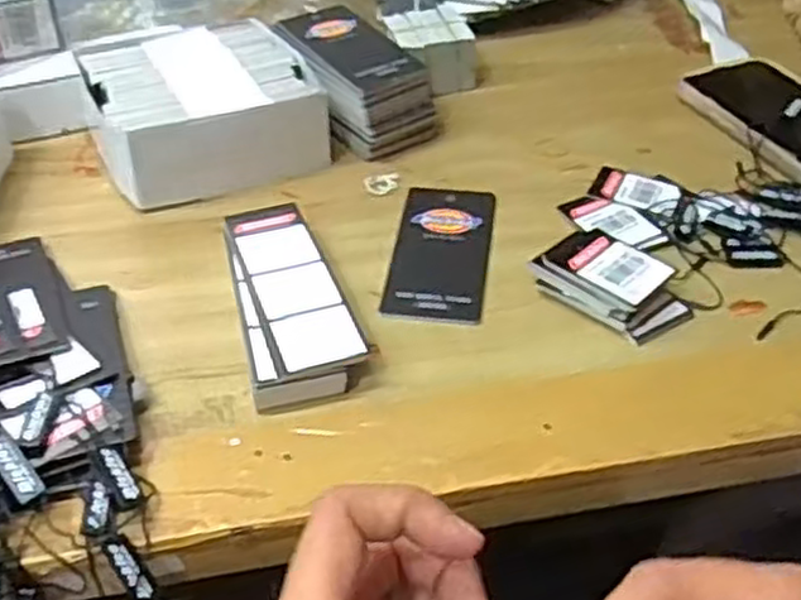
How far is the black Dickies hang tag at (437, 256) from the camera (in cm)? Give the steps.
Edge pixels: (447, 189), (429, 320)
True span: about 6.9 cm
Apparent span = sqrt((447 - 429)^2 + (320 - 189)^2) = 132 px
Focal length: about 880 px
Depth = focal length * true span / apparent span = 880 * 6.9 / 132 = 46.0 cm
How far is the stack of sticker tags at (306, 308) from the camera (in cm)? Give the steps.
Edge pixels: (279, 206), (317, 401)
True span: about 9.4 cm
Apparent span = sqrt((317 - 279)^2 + (401 - 206)^2) = 199 px
Depth = focal length * true span / apparent span = 880 * 9.4 / 199 = 41.6 cm
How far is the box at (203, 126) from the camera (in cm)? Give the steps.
Edge pixels: (91, 134), (321, 86)
True span: about 14.0 cm
Apparent span = sqrt((321 - 91)^2 + (134 - 86)^2) = 235 px
Depth = focal length * true span / apparent span = 880 * 14.0 / 235 = 52.4 cm
